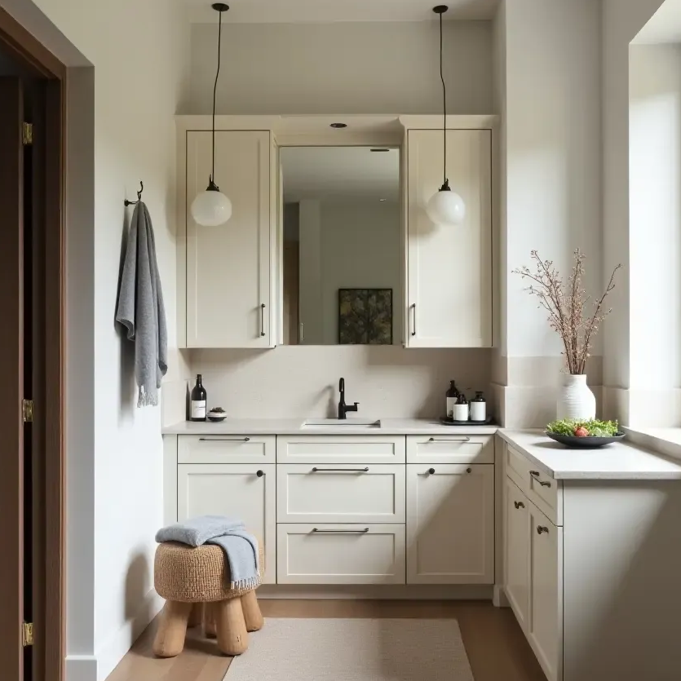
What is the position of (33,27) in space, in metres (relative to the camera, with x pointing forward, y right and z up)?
(2.26, -0.93, 0.95)

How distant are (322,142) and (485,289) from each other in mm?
1151

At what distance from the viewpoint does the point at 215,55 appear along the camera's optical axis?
395 cm

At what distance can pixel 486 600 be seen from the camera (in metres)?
3.50

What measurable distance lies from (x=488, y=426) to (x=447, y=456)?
0.90ft

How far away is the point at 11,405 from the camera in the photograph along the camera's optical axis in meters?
2.53

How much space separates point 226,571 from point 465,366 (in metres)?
1.72

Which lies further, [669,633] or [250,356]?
[250,356]

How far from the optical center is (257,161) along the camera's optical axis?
12.2 ft

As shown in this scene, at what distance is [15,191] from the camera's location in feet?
8.28

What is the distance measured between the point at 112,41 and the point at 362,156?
4.85ft

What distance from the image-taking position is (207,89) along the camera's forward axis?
3.95m

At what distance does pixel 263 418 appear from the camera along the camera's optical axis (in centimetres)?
394

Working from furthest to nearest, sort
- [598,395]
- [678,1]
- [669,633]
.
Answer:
[598,395] > [678,1] > [669,633]

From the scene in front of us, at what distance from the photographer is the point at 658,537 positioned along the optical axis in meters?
2.30

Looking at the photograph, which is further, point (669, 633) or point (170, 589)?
point (170, 589)

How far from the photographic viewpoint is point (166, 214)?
357 cm

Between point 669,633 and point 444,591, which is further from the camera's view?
point 444,591

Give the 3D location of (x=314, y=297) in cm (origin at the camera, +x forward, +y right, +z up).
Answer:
(391, -14, 23)

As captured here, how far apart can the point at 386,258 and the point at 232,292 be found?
82 centimetres

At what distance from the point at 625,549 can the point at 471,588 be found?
136 cm

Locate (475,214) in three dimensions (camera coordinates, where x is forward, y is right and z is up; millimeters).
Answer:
(3646, 663, 622)

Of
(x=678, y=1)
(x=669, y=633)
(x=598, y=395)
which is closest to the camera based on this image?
(x=669, y=633)
